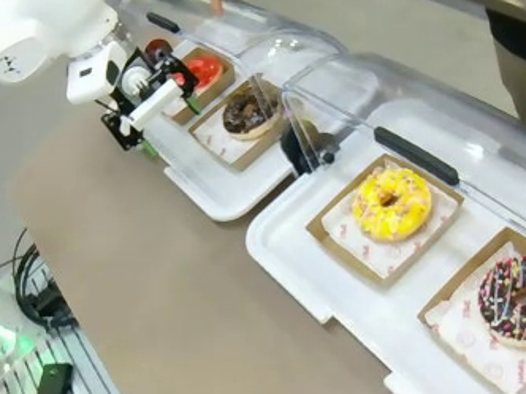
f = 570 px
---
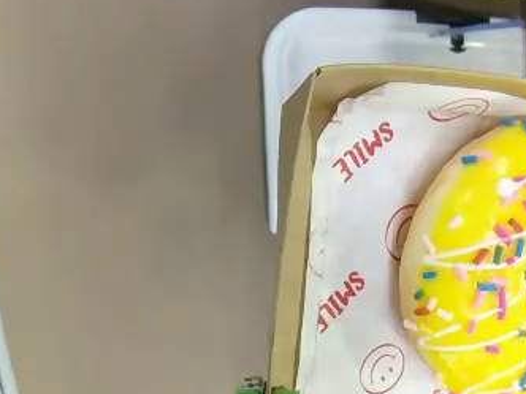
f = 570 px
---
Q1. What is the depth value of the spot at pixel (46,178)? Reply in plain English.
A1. The camera is separated from the spot at pixel (46,178) by 17.6in.

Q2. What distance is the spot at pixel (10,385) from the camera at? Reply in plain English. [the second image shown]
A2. The z-distance from the camera to the spot at pixel (10,385) is 24.5in.

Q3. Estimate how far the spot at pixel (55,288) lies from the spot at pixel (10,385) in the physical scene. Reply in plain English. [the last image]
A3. The spot at pixel (10,385) and the spot at pixel (55,288) sit about 9.8in from each other.

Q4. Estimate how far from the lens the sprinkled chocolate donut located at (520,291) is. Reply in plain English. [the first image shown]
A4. In camera coordinates, the sprinkled chocolate donut located at (520,291) has a depth of 20.4in.

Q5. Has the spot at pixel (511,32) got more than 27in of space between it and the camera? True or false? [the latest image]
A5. false

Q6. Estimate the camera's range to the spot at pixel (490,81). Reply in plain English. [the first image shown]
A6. Looking through the camera, the spot at pixel (490,81) is about 76.2in away.

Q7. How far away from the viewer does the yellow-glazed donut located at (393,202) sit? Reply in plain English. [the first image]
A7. The estimated depth of the yellow-glazed donut located at (393,202) from the camera is 26.1in.

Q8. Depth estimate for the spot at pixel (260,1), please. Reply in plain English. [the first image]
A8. From the look of it, the spot at pixel (260,1) is 112.3in from the camera.

